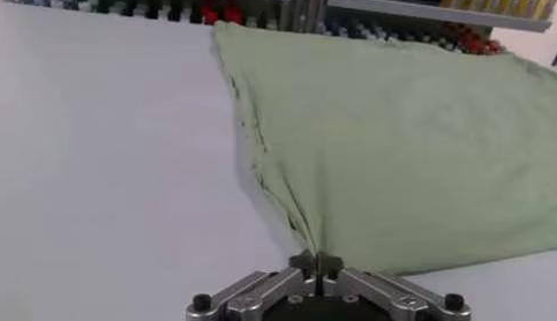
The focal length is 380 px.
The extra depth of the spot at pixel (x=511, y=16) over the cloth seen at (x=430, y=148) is 978 mm.
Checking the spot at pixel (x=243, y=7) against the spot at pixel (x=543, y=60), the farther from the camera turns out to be the spot at pixel (x=543, y=60).
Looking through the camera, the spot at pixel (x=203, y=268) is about 228 mm away.
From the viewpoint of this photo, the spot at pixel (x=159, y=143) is 319 mm away.
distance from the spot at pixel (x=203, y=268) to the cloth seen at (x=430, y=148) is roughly 255 mm
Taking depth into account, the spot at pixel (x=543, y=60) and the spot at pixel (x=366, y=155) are 2343 mm apart.
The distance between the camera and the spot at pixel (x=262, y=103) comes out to 390 mm.
